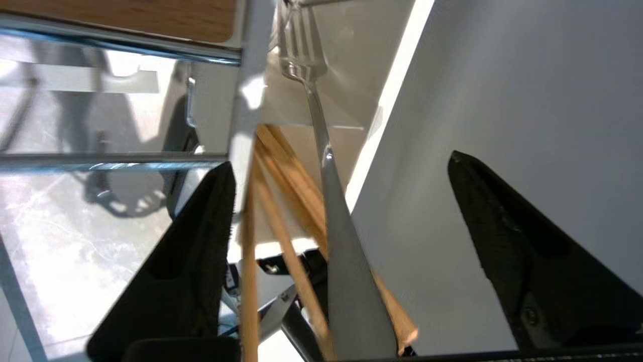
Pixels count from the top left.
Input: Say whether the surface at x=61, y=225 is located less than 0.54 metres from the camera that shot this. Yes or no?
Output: no
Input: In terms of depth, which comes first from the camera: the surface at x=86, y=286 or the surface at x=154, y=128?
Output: surface at x=154, y=128
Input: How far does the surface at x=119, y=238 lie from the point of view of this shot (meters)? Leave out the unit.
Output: 0.808
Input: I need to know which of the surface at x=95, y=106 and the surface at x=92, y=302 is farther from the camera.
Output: surface at x=92, y=302
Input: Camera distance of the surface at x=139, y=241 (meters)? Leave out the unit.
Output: 0.837
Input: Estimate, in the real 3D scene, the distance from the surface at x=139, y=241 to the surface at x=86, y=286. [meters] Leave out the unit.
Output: 0.186
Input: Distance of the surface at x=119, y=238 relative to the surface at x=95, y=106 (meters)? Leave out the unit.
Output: 0.338
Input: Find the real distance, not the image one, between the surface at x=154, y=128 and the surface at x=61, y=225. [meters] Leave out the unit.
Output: 0.317
